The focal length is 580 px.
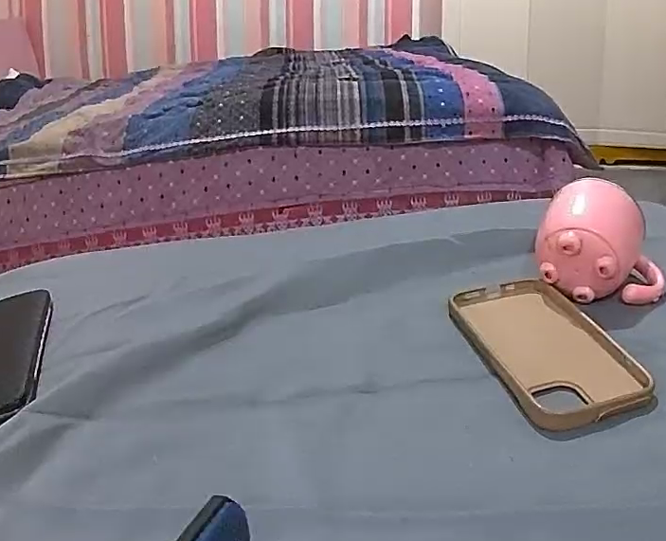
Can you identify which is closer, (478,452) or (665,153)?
(478,452)

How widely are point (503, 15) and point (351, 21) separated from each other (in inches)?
34.80

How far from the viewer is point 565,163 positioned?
3.948 feet

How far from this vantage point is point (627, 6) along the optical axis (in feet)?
7.590

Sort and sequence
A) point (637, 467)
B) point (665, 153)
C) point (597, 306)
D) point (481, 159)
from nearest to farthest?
point (637, 467)
point (597, 306)
point (481, 159)
point (665, 153)

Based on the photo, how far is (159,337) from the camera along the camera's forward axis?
0.364m

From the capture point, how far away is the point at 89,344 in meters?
0.381

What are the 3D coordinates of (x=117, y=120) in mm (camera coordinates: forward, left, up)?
(1264, 510, 346)

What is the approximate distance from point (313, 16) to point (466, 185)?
81.89 inches

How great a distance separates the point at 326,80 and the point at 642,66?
76.17 inches

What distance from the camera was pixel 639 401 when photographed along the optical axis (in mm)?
266

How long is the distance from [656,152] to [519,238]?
2648 mm

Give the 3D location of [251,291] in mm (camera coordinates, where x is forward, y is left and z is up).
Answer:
(398, 56, -13)

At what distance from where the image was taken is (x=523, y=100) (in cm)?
121.3

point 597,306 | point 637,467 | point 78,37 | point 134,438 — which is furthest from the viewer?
point 78,37

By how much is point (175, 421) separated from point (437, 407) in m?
0.142

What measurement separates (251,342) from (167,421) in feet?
0.267

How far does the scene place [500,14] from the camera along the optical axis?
2.355 m

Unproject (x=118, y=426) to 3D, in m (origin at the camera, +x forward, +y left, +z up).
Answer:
(0.304, 0.123, -0.081)

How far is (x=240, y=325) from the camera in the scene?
38.3 cm

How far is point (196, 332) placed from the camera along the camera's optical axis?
1.200ft

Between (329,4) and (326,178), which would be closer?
(326,178)

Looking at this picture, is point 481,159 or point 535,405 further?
point 481,159
